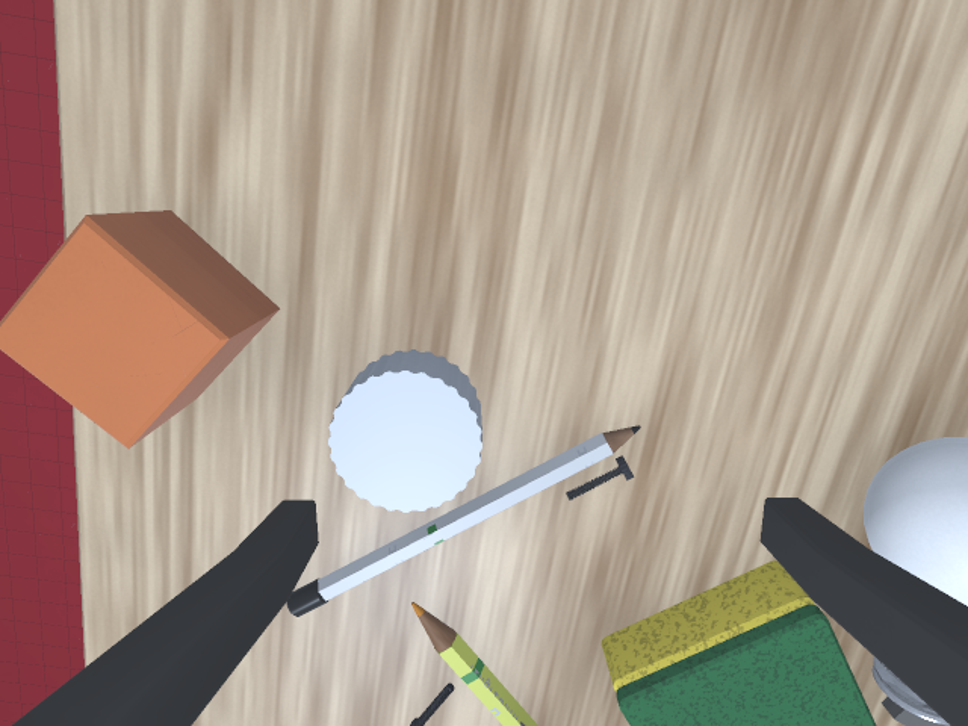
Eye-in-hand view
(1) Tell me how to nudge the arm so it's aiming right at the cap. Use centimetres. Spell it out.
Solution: Three centimetres to the left and zero centimetres up.
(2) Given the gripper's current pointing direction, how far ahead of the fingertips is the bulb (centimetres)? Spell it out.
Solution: Three centimetres.
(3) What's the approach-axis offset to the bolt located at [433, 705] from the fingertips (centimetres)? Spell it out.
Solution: Six centimetres.
